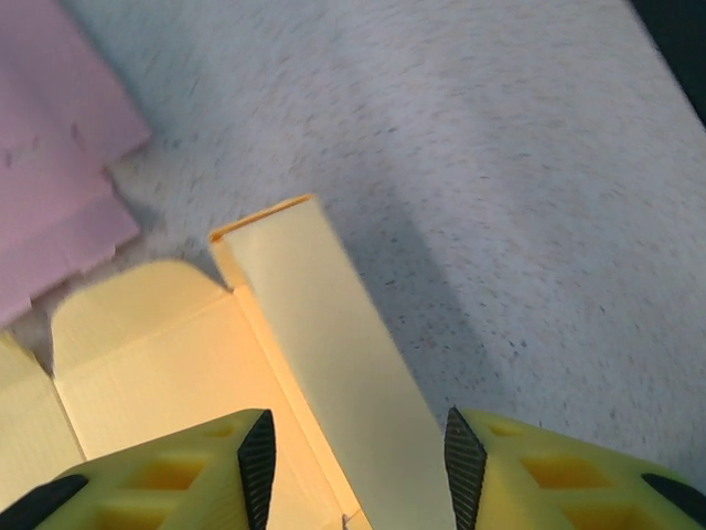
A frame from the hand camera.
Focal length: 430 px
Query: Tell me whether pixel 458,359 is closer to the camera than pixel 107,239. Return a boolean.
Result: false
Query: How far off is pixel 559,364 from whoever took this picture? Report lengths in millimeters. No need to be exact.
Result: approximately 288 mm
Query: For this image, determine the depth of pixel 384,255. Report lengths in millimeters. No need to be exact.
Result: approximately 278 mm
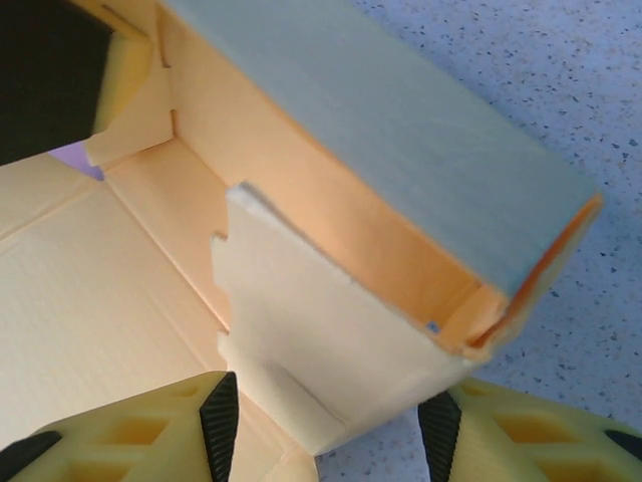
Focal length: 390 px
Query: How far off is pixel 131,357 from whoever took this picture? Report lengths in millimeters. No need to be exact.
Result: approximately 181 mm
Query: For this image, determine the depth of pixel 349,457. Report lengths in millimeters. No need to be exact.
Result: approximately 175 mm
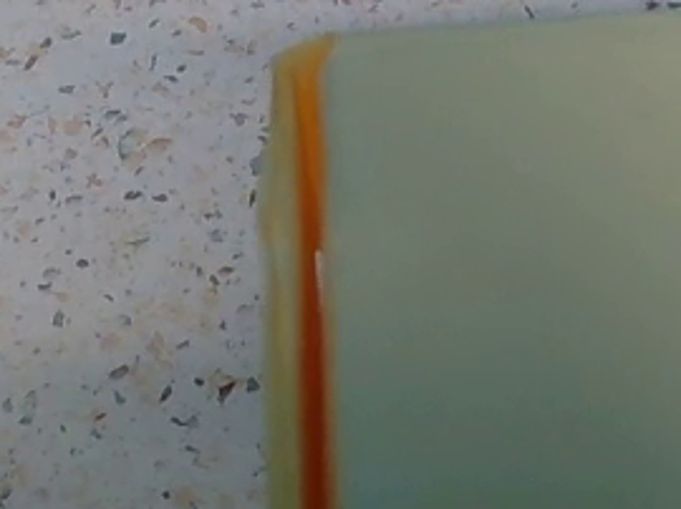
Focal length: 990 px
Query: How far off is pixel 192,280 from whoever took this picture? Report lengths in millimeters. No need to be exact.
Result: approximately 157 mm
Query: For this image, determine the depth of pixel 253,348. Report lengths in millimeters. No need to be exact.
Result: approximately 151 mm
